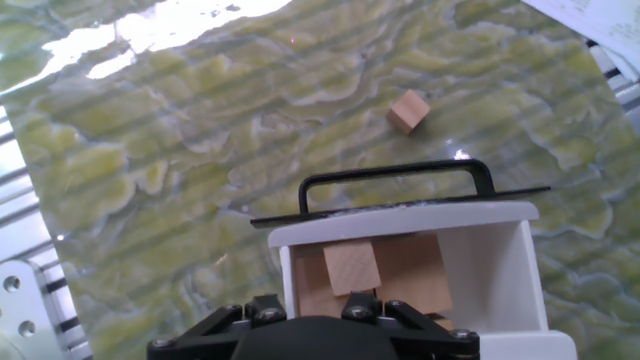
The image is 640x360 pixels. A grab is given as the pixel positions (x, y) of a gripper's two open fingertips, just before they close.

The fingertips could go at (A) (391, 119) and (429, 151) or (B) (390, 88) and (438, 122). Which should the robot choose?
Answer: B

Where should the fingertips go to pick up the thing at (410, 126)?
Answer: [[387, 99], [424, 131]]

